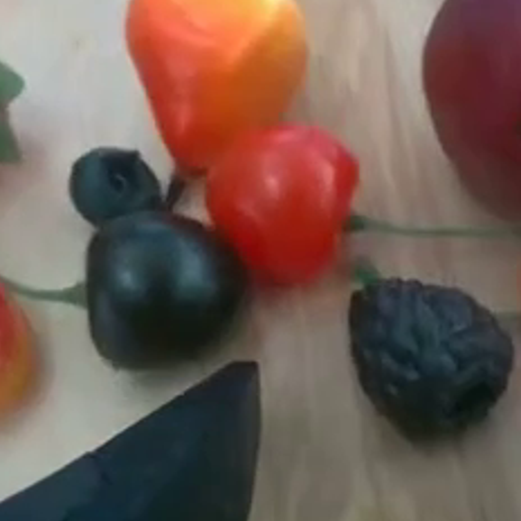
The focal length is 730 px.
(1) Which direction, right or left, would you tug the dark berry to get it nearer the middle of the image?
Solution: left
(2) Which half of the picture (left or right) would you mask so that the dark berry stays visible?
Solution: left
